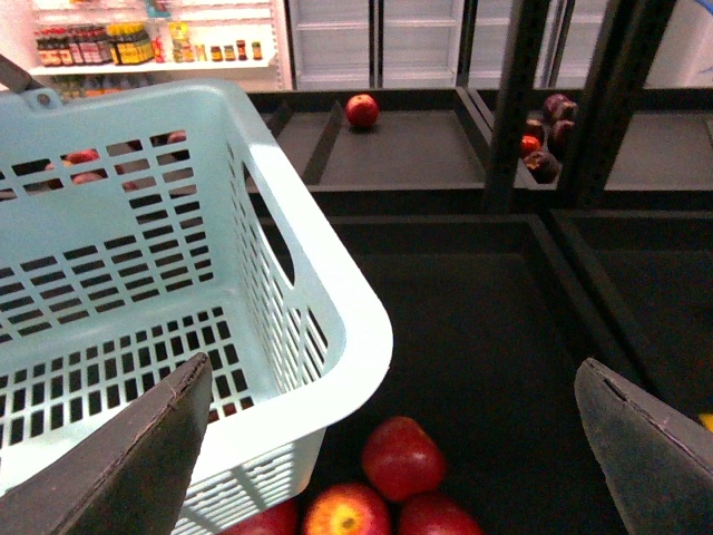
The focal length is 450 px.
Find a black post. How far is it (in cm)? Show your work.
Position in the image: (504, 158)
Endpoints: (497, 102), (527, 108)
Size in pixels = √((527 - 497)² + (108 - 102)²) = 31 px
Real size ≈ 4.8 cm
Depth = focal length × real size / size in pixels = 450 × 4.8 / 31 = 69.7 cm
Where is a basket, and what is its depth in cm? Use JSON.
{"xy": [147, 266], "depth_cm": 38.8}
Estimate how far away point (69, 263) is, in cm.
34.5
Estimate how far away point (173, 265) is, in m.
0.385
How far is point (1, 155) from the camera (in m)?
0.293
